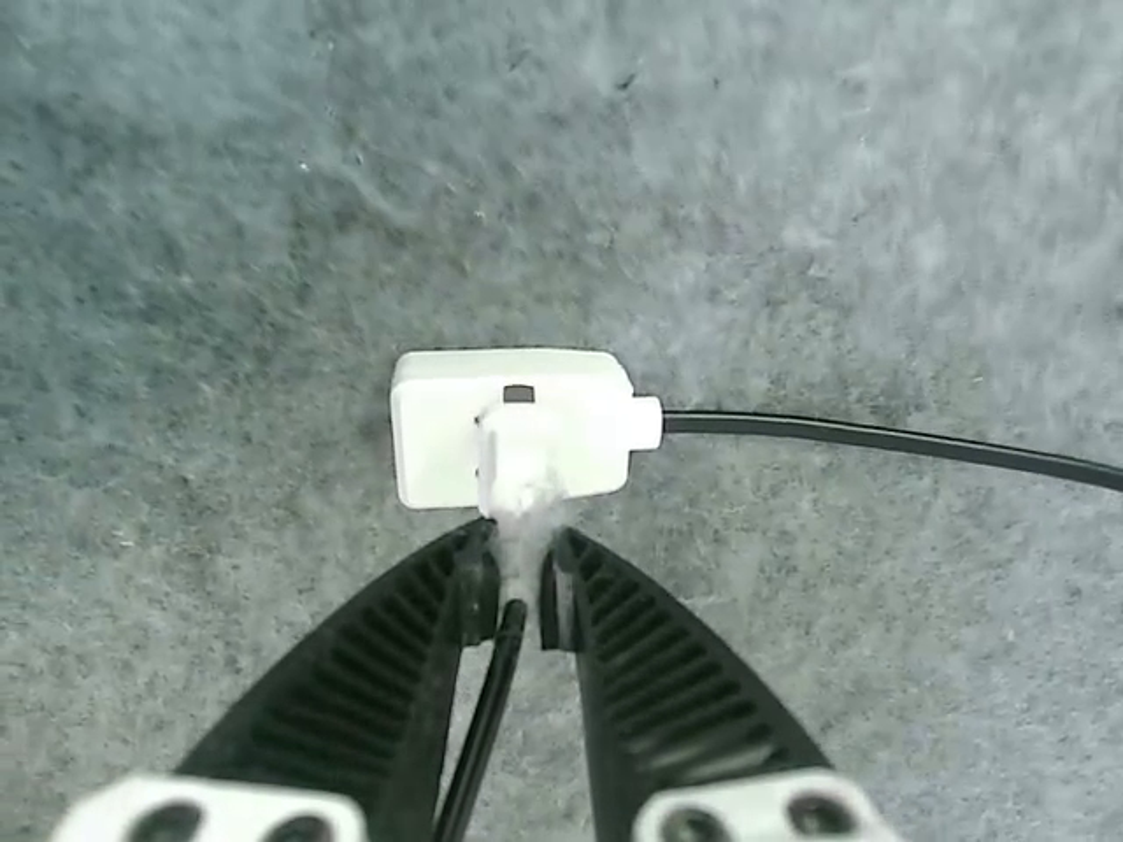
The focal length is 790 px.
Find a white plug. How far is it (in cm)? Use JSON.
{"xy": [500, 428], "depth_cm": 14.4}
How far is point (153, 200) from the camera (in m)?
0.157
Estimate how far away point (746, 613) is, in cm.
20.8
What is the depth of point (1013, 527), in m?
0.202
